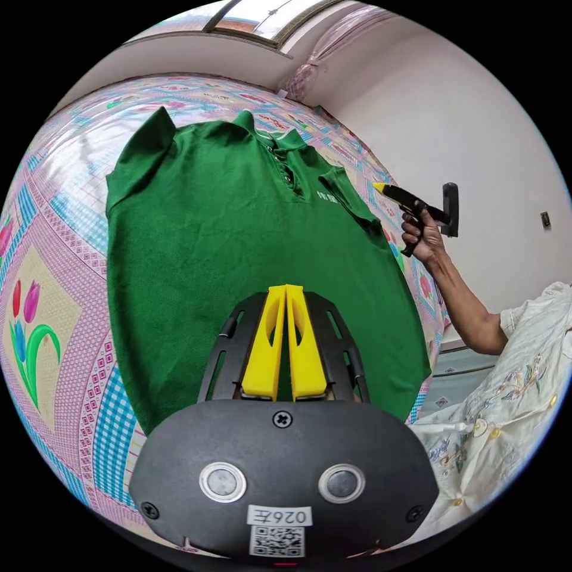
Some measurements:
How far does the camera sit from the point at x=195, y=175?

18.5cm

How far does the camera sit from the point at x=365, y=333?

25.0cm

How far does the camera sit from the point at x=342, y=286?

25.5cm

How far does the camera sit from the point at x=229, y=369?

6.8cm

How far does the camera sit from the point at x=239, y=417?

4.6cm

